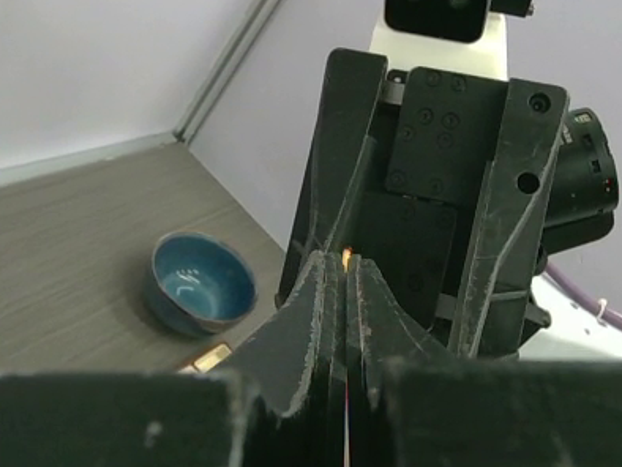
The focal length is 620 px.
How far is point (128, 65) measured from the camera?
2.716ft

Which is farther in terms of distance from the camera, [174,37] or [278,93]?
[278,93]

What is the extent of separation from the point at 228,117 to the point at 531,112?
0.869 meters

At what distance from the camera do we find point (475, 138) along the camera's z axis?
227 millimetres

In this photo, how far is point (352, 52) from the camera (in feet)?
0.744

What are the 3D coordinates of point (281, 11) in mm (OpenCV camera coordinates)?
(-45, -339, 930)

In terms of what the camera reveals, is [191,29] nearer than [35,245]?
No

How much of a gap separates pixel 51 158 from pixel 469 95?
75.0 centimetres

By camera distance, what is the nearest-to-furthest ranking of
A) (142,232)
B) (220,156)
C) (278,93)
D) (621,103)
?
(621,103) < (142,232) < (278,93) < (220,156)

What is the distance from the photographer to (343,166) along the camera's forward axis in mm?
208

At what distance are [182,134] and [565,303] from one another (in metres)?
0.815

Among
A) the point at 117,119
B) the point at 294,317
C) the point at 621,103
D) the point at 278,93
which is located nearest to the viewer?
the point at 294,317

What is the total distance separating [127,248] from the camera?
32.26 inches

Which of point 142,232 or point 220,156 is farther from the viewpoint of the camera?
point 220,156

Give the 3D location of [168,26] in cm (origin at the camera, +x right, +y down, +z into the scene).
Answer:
(-19.1, -27.9, 82.5)

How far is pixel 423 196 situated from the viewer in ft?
0.757

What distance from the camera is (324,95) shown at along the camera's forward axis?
22.4 cm

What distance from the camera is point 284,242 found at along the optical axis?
3.316 feet

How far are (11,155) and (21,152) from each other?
0.044 ft

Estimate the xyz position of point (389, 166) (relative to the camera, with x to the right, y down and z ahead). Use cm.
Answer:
(3.0, -2.6, 23.5)

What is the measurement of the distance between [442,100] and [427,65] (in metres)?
0.023

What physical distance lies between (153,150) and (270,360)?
37.18 inches

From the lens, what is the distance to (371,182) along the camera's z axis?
236 mm
